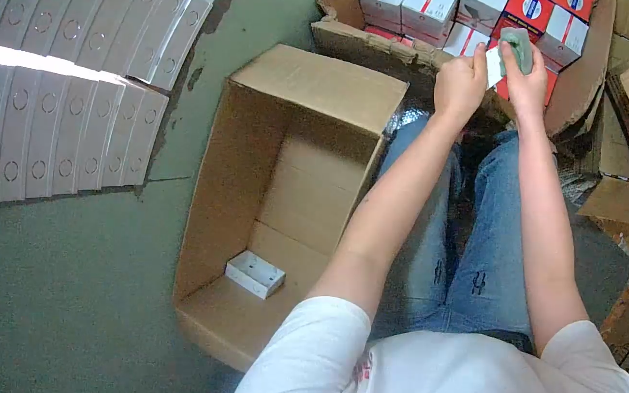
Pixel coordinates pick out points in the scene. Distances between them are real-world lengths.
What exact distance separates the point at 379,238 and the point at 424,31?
650mm

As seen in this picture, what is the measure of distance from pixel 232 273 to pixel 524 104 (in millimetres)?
732

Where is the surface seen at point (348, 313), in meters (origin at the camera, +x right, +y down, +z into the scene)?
(0.028, 0.107, 0.256)

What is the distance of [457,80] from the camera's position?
0.345 meters

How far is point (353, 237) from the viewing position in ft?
1.063

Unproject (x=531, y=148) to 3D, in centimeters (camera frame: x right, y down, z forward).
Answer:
(27.3, -6.3, 30.3)

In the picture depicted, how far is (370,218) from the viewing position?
0.323m

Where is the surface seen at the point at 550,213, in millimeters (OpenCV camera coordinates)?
(285, 22, 279)

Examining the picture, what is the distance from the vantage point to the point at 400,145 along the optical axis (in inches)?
16.53

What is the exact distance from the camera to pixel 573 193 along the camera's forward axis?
76.2 centimetres

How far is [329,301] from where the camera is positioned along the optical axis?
0.860ft

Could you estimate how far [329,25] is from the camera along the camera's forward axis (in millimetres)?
534

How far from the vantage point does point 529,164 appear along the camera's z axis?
306 millimetres

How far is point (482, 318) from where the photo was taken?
38.2 centimetres
